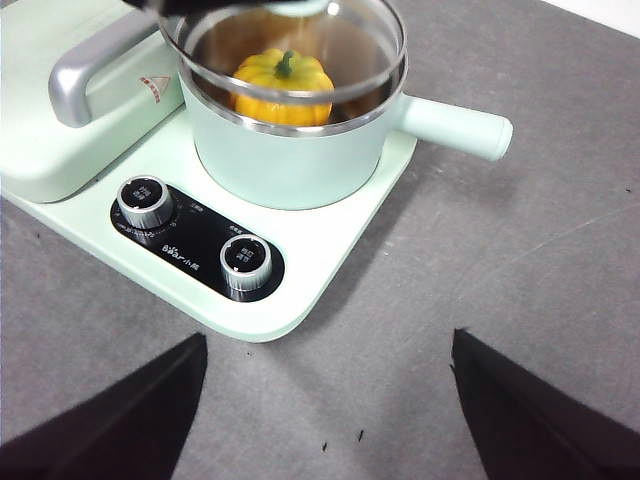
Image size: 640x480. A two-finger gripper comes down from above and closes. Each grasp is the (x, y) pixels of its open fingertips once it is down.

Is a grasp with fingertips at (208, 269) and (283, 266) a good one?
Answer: Yes

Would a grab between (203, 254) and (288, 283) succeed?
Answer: Yes

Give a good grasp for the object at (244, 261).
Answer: [[205, 269], [286, 263]]

